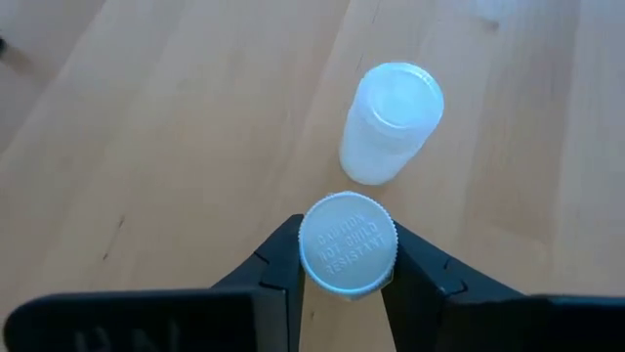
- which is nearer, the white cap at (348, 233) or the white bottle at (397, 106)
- The white cap.
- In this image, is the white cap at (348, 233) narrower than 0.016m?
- No.
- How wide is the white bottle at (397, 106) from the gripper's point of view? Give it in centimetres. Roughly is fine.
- 3cm.
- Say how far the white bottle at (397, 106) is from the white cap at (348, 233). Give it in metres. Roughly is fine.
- 0.05m.
